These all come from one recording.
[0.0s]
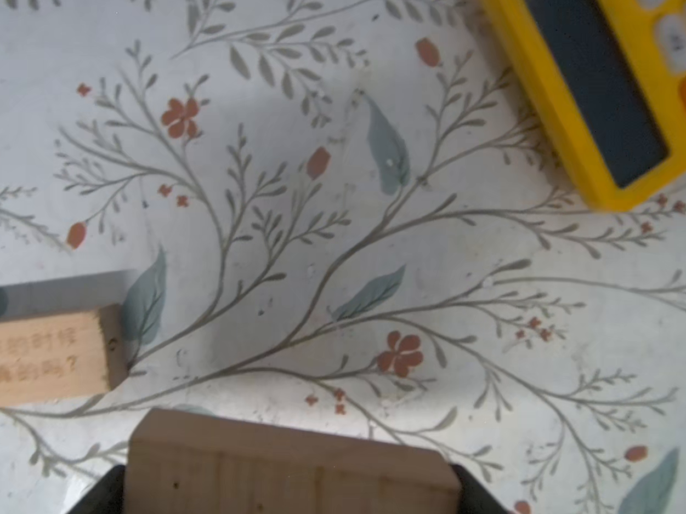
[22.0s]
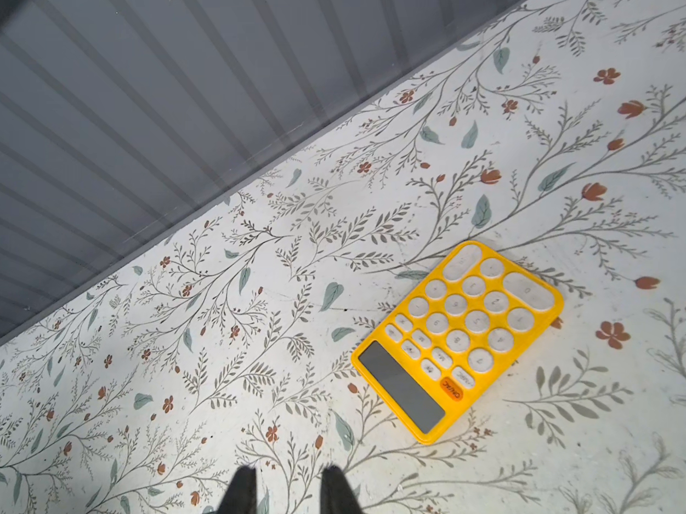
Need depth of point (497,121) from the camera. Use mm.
About 378 millimetres
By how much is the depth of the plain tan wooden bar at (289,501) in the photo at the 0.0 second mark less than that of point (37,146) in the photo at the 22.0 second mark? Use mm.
325 millimetres
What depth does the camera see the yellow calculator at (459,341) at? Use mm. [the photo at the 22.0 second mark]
About 285 millimetres
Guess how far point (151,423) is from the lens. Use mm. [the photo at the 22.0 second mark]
About 377 millimetres
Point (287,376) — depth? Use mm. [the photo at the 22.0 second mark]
About 341 millimetres
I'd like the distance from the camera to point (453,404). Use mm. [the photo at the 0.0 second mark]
About 137 millimetres
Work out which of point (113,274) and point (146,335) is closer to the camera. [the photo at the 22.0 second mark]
Point (146,335)
